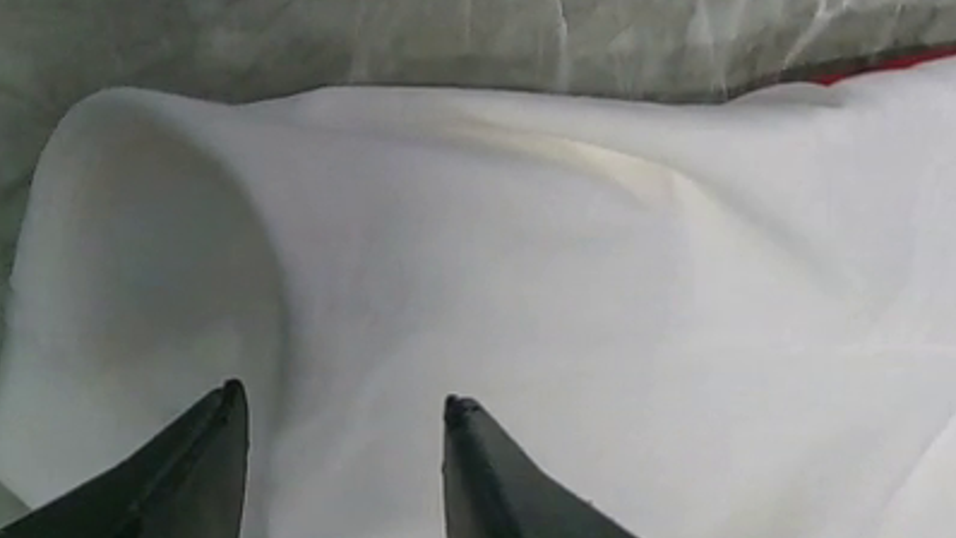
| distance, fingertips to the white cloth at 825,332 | 15.9cm. |
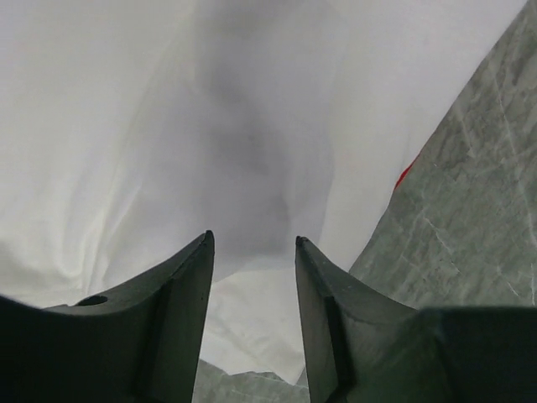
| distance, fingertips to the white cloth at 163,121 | 9.4cm. |
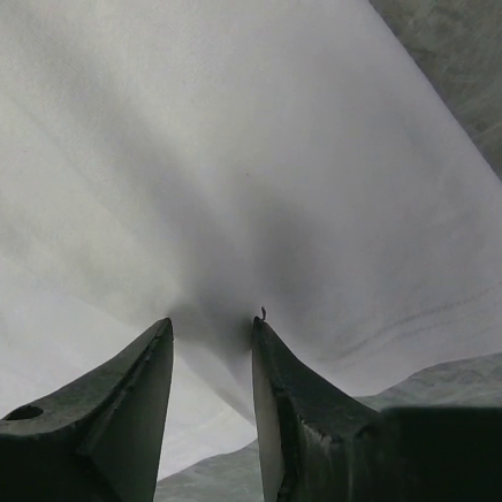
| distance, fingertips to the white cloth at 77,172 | 6.4cm. |
